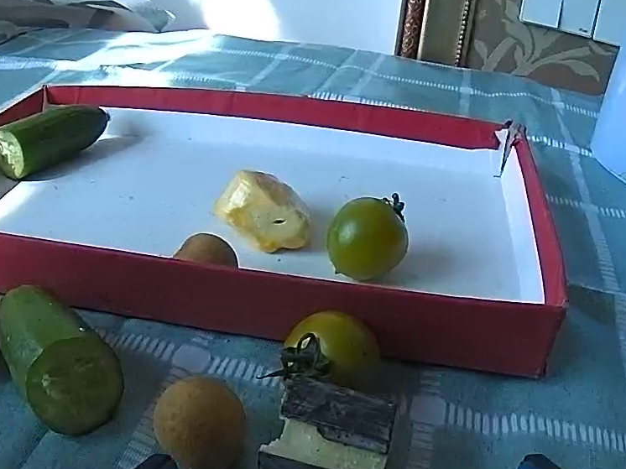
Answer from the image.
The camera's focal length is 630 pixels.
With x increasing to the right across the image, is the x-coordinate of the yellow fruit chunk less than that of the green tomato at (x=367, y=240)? yes
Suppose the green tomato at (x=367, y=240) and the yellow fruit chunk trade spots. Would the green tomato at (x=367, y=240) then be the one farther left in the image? yes
